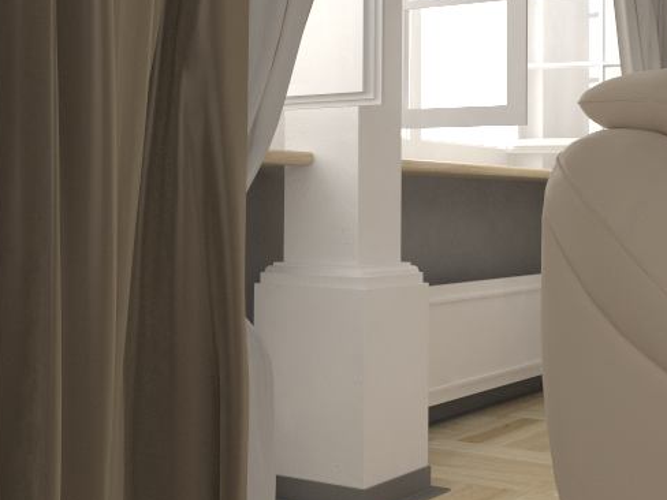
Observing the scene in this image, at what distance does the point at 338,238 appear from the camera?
2.76 m

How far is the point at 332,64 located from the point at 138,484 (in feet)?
4.50

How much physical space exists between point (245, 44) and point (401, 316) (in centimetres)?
128

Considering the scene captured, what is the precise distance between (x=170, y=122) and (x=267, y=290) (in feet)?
4.11

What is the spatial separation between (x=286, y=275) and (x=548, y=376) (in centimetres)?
117

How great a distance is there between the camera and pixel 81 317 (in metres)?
1.34

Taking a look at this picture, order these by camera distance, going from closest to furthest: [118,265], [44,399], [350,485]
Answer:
[44,399], [118,265], [350,485]

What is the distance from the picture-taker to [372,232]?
9.16 feet

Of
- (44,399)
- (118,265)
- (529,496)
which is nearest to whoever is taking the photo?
(44,399)

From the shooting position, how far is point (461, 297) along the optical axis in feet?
12.3

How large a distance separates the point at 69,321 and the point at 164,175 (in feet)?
1.05

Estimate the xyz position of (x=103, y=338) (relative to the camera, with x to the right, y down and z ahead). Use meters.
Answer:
(-0.26, 0.10, 1.34)

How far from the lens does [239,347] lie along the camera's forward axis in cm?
160

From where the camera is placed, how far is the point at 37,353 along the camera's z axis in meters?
1.30

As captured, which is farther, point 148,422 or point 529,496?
point 529,496

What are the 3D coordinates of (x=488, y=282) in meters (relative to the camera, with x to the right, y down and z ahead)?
(0.50, 0.10, 3.94)

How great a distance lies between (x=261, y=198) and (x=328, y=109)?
377 millimetres

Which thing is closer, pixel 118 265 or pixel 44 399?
pixel 44 399

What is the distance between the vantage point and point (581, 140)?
1742 millimetres

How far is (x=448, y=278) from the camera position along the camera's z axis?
394 centimetres

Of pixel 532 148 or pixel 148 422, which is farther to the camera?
pixel 532 148

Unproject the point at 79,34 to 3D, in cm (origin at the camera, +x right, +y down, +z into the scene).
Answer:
(-28, -24, 133)

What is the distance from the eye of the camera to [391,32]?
2844mm
